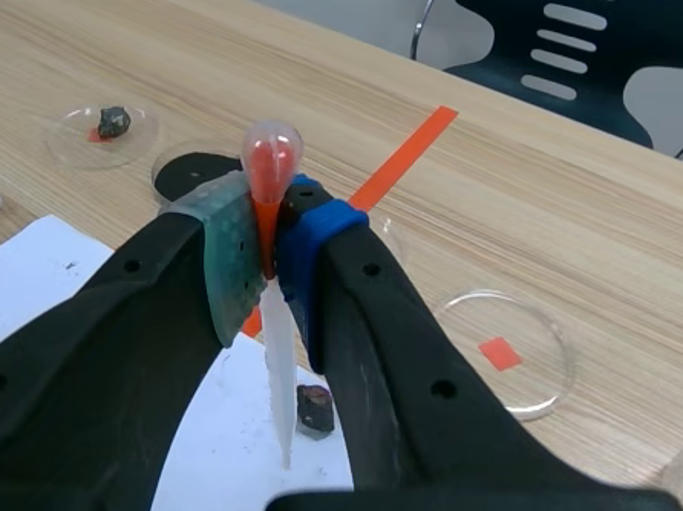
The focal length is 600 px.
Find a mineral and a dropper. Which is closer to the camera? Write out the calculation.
Mineral: at (314, 407), depth ≈ 32.0 cm
Dropper: at (282, 390), depth ≈ 14.7 cm
Depths: 14.7 < 32.0
Closer to the camera: dropper
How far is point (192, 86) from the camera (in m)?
0.584
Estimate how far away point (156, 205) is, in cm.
45.6
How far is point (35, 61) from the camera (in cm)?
59.6
